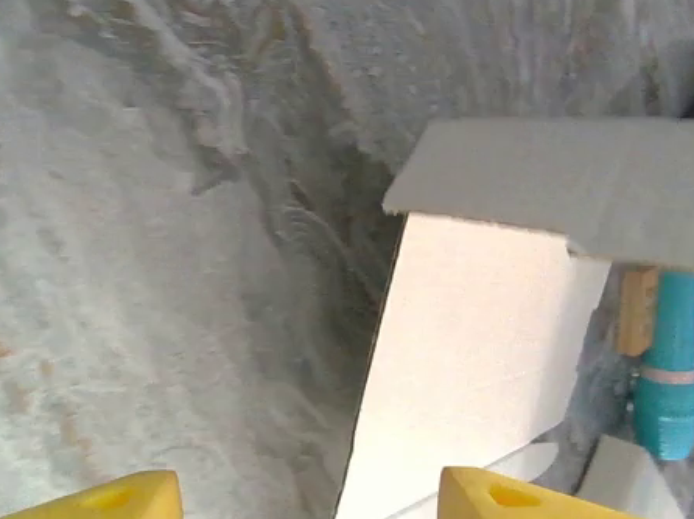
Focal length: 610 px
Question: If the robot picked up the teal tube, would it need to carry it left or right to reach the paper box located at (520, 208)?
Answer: left

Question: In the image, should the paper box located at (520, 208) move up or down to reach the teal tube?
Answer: down

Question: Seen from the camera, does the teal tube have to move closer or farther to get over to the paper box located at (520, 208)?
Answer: closer

